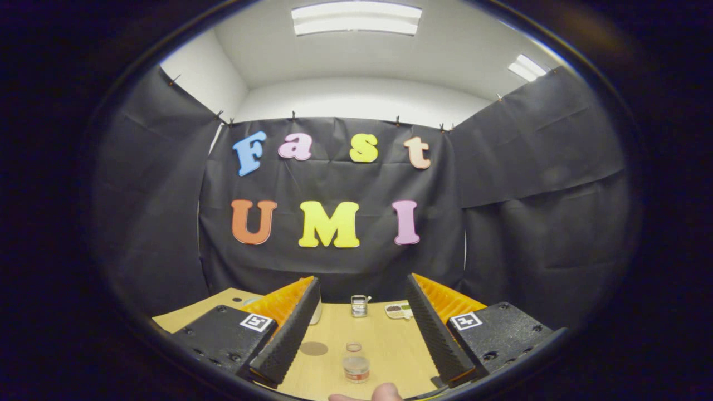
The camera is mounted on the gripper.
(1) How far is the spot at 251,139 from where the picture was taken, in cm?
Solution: 114.0
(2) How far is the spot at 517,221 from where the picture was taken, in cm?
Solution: 67.2
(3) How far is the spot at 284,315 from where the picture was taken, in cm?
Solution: 9.1
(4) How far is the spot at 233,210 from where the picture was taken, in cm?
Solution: 98.2
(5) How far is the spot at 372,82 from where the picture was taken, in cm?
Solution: 164.1
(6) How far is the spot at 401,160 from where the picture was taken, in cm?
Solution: 118.2
